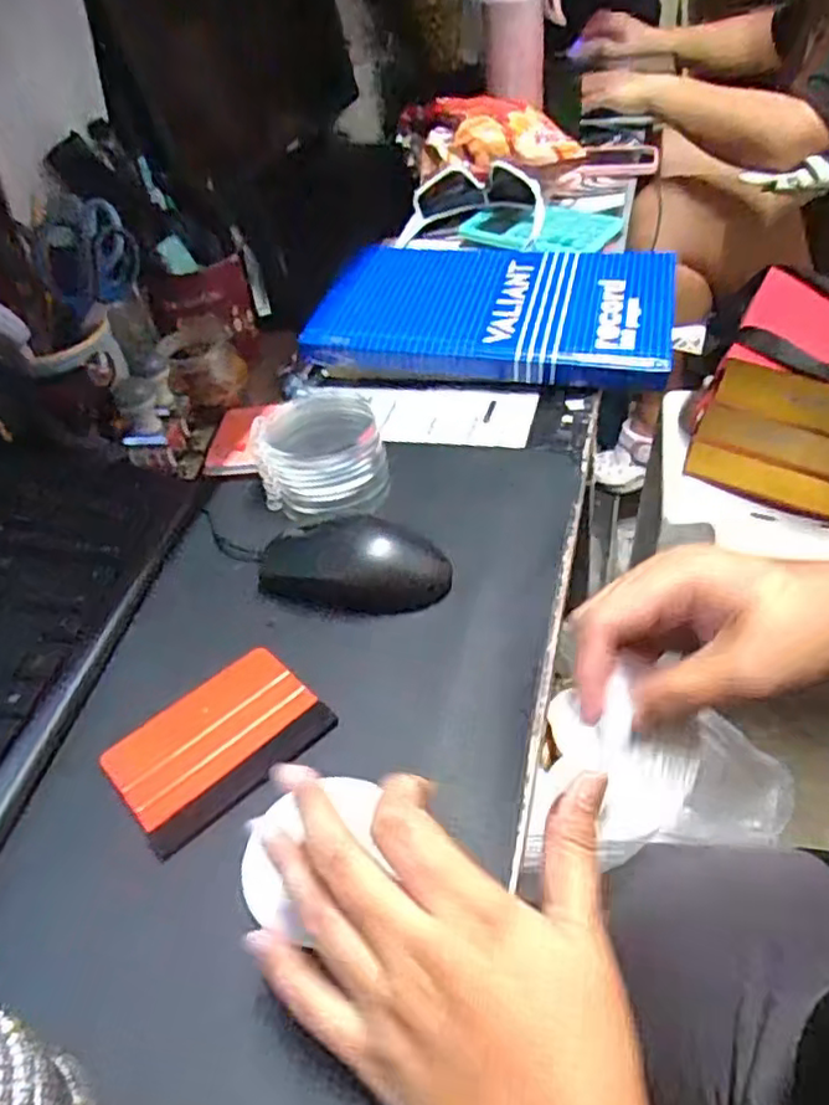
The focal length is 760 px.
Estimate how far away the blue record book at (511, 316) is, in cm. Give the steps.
Edge pixels: (313, 311), (673, 321)
True span ≈ 30.0 cm
Apparent span = √((673 - 313)² + (321 - 311)²) = 360 px
Distance = focal length · true span / apparent span = 760 · 30.0 / 360 = 63.3 cm
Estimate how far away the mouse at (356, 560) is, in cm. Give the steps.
Edge pixels: (258, 566), (452, 565)
True span ≈ 11.4 cm
Apparent span = √((452 - 258)² + (566 - 565)²) = 194 px
Distance = focal length · true span / apparent span = 760 · 11.4 / 194 = 44.7 cm
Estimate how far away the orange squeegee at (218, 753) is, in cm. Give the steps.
Edge pixels: (128, 811), (301, 681)
True span ≈ 10.8 cm
Apparent span = √((301 - 128)² + (811 - 681)²) = 216 px
Distance = focal length · true span / apparent span = 760 · 10.8 / 216 = 38.0 cm
